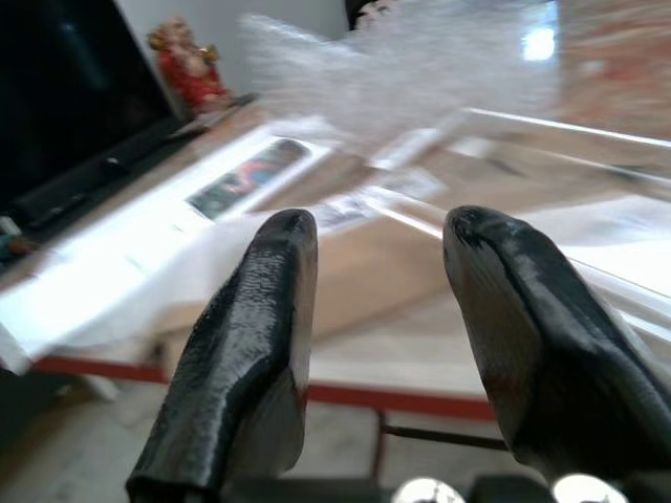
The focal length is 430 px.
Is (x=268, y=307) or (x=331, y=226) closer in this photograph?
(x=268, y=307)

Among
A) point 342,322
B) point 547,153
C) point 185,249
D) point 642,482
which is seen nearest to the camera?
point 642,482

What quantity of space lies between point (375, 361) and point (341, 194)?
0.487 ft

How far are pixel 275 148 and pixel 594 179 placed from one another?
0.278 m

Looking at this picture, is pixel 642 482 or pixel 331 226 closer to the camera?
pixel 642 482

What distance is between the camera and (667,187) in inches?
7.69

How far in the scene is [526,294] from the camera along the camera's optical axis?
6.2 cm

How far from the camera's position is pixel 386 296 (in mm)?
205

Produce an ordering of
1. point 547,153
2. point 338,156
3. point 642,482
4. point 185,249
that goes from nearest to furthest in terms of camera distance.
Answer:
point 642,482
point 547,153
point 185,249
point 338,156

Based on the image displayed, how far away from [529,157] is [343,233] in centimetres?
12.1

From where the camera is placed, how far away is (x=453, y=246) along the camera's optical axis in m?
0.091

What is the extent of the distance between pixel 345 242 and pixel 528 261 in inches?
7.21

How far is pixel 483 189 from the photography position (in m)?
0.243

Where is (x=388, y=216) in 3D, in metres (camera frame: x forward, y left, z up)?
(0.256, -0.032, 0.017)

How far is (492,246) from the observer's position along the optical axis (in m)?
0.072

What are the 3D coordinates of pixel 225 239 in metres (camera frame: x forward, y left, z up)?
(0.301, 0.076, 0.004)

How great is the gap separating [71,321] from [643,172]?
1.113 feet

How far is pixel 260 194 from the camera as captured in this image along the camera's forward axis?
0.369 m

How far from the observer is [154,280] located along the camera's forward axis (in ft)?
0.984

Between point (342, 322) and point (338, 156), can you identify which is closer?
point (342, 322)

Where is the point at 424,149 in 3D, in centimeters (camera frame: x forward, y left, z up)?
(30.7, -6.5, 6.9)

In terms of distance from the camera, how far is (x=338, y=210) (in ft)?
0.926

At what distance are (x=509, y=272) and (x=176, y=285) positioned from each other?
0.781ft
